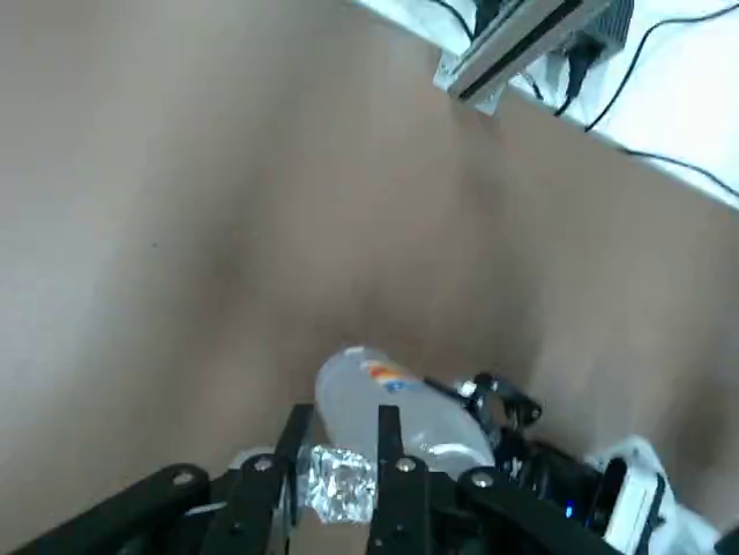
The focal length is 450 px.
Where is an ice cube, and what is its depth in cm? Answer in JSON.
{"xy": [337, 483], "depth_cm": 14.7}
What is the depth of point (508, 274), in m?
0.510
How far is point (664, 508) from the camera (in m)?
0.348
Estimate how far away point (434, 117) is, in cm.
48.3
